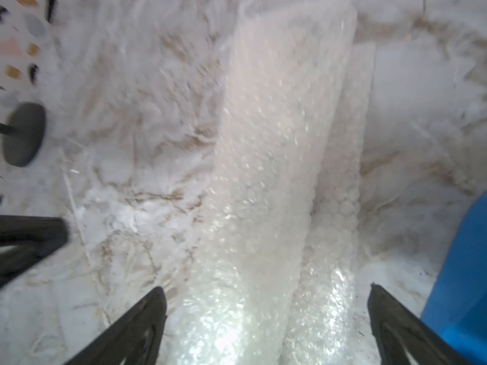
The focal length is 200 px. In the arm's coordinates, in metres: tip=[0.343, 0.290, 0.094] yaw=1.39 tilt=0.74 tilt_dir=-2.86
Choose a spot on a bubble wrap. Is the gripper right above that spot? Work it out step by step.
Bubble wrap: pixel (319, 323)
Going straight down, the gripper lands at: (306, 264)
Gap right in the picture ≈ 0.010 m
Gap up in the picture ≈ -0.041 m
Picture right, in the arm's axes = (cos(yaw), sin(yaw)) = (cos(1.39), sin(1.39)) = (0.180, 0.984)
Picture up, in the arm's axes = (-sin(yaw), cos(yaw)) = (-0.984, 0.180)
Move = gap right × picture right + gap up × picture up = 0.010 × (0.180, 0.984) + (-0.041) × (-0.984, 0.180) = (0.042, 0.002) m
New position = tip + move = (0.343, 0.290) + (0.042, 0.002) = (0.385, 0.292) m
Length of the move = √(0.042² + 0.002²) = 0.042 m
Lined up (within 0.02 m)? 0.042 ≥ 0.02, so no
